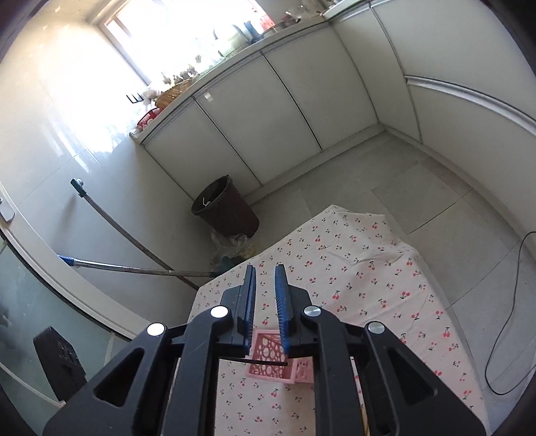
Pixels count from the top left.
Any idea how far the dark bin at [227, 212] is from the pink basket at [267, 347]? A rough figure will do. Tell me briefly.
751 mm or so.
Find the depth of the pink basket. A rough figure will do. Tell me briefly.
270 mm or so.
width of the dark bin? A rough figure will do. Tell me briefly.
Close to 212 mm.
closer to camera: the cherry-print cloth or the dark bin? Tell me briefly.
The cherry-print cloth is closest.
